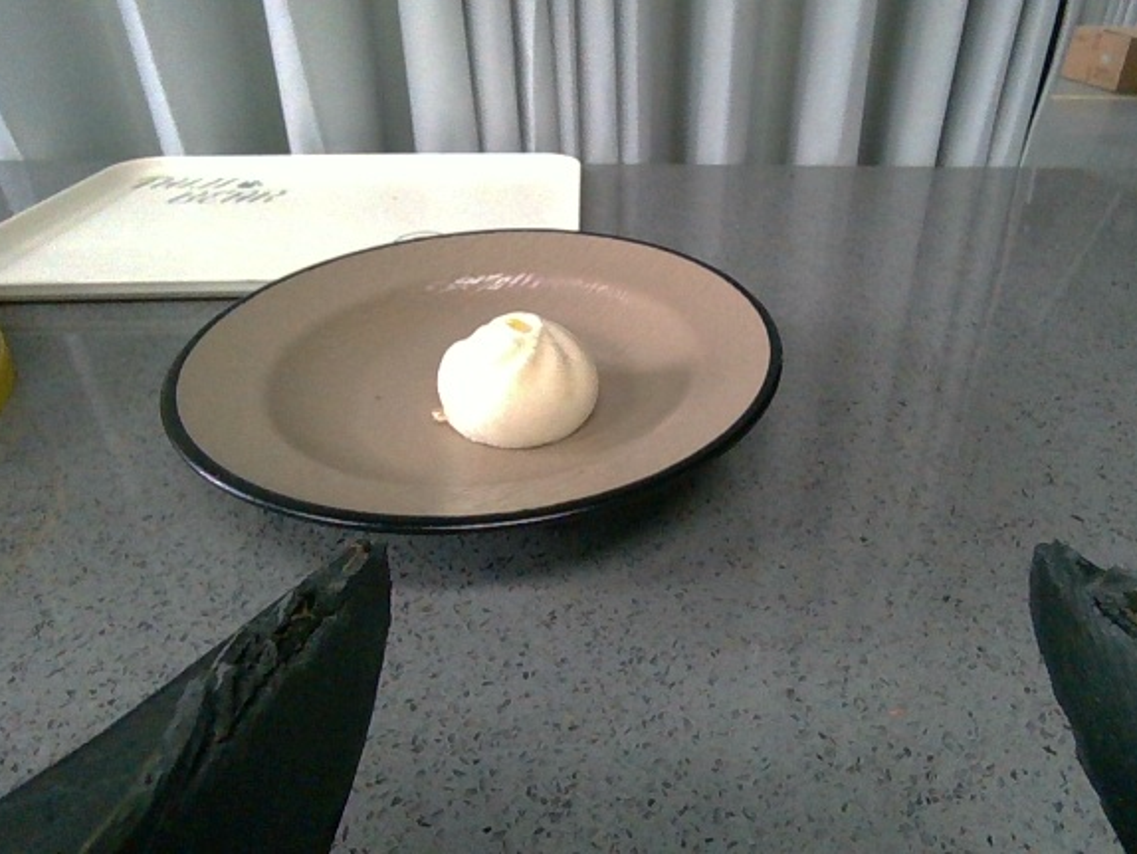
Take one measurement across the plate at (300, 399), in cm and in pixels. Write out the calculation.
True size ≈ 21.1 cm
Edge pixels: (163, 412), (778, 350)
Apparent size = √((778 − 163)² + (412 − 350)²) = 618 px
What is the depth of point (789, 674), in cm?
22.4
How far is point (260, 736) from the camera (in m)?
0.071
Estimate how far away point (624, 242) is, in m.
0.384
